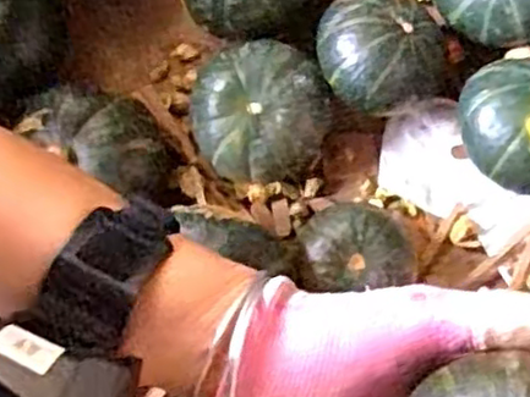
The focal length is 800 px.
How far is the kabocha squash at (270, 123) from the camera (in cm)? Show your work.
Endpoints: (262, 40), (262, 187)
Actual size: about 9.3 cm
Apparent size = 187 - 40 = 147 px
Depth = focal length * actual size / apparent size = 800 * 9.3 / 147 = 50.6 cm
